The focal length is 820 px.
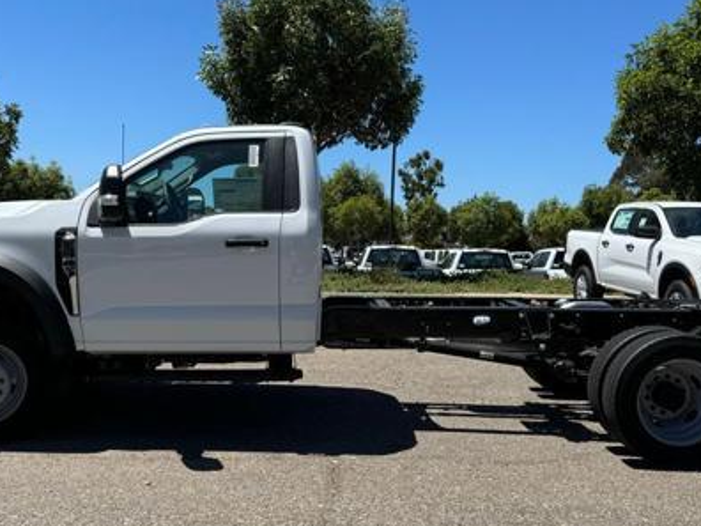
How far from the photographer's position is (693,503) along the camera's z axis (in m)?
4.77

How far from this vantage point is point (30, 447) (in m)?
5.61

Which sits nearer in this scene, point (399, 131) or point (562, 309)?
point (562, 309)

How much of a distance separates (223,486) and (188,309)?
1.33 metres

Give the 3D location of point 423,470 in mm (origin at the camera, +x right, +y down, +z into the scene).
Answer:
(464, 1312, 5220)

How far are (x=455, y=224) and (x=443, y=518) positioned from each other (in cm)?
6267

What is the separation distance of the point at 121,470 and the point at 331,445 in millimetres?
1458

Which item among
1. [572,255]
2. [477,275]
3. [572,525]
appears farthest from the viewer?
[477,275]

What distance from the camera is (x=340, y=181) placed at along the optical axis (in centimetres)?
7231

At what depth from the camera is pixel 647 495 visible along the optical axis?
16.1 feet

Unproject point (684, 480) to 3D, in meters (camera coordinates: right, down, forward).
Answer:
(2.10, 1.37, 5.22)

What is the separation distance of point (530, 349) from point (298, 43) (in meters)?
11.6

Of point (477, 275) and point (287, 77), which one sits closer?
point (287, 77)

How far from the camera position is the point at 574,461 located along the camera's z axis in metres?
5.54

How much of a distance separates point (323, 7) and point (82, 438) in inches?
492

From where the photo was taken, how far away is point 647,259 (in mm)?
11401

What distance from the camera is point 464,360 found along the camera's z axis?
932 cm

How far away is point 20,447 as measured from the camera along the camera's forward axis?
5593 mm

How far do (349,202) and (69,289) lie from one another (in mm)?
57987

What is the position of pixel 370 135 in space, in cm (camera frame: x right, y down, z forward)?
(46, -288, 1867)

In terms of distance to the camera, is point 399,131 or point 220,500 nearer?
point 220,500

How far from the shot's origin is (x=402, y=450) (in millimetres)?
5651

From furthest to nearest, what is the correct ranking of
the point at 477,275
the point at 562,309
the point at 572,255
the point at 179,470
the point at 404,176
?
the point at 404,176, the point at 477,275, the point at 572,255, the point at 562,309, the point at 179,470
